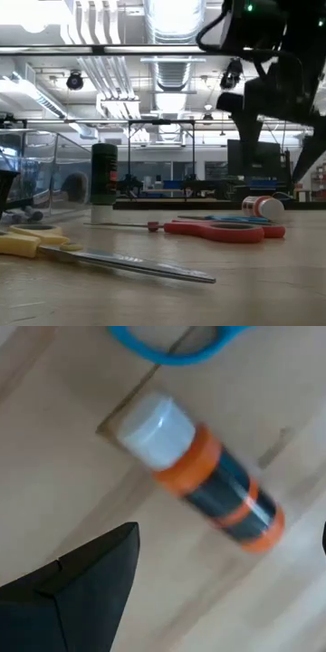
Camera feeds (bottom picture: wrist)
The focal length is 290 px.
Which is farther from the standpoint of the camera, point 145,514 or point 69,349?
point 145,514

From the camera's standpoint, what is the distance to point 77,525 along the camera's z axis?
159 mm

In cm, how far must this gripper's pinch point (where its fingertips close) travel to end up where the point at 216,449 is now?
4.3

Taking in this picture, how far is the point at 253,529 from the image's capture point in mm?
148

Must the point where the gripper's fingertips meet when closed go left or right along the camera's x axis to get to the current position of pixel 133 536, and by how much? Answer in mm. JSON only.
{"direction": "left", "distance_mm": 38}

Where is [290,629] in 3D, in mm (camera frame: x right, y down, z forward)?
(121, 135, 266)

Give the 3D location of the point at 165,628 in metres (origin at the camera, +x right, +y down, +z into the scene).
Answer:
(0.002, 0.100, 0.214)

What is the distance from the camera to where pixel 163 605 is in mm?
203

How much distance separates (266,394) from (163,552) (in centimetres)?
11.0

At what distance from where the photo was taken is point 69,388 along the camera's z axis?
0.129m

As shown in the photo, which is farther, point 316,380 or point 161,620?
point 161,620

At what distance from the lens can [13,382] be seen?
0.406 ft

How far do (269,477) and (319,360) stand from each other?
0.237 ft

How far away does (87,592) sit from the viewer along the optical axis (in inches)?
2.91

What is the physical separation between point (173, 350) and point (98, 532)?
9.8 centimetres

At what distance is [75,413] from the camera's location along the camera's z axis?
0.440ft

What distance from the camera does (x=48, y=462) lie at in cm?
14.1

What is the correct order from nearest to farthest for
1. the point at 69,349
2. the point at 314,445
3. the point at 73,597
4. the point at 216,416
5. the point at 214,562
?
the point at 73,597 → the point at 69,349 → the point at 216,416 → the point at 314,445 → the point at 214,562

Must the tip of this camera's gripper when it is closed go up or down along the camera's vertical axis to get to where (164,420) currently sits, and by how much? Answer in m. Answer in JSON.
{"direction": "up", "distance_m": 0.044}

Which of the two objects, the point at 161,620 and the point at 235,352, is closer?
the point at 235,352

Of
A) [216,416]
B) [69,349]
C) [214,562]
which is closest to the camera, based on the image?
[69,349]

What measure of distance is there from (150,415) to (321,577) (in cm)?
22.1

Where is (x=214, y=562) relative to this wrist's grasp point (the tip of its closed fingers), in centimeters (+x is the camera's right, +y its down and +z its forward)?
(0.7, 3.3, 9.2)

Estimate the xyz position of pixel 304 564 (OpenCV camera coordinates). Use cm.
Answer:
(11.6, 6.3, 22.8)

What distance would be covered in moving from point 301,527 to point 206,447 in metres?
0.124

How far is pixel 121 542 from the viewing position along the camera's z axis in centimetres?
9.1

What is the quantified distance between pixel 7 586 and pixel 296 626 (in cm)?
27.9
